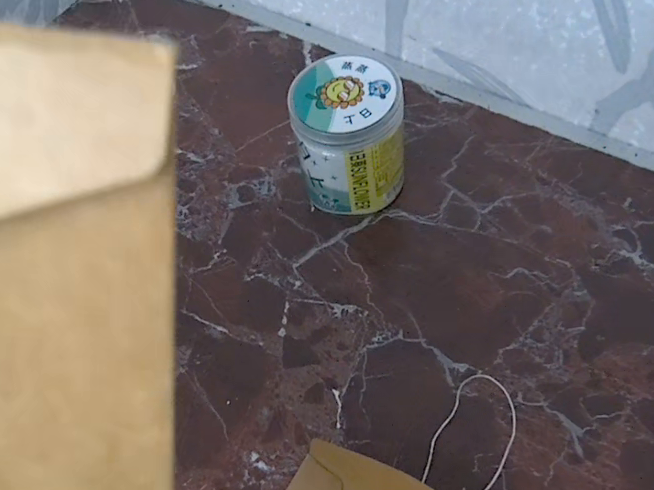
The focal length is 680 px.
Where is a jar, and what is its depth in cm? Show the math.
Location: (347, 97)
Endpoints: (295, 135), (402, 135)
Apparent span = 402 - 295 = 107 px
True span ≈ 7.7 cm
Distance from the camera = focal length · true span / apparent span = 680 · 7.7 / 107 = 48.9 cm
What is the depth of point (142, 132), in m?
0.085
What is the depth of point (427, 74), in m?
0.643
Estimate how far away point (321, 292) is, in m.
0.508
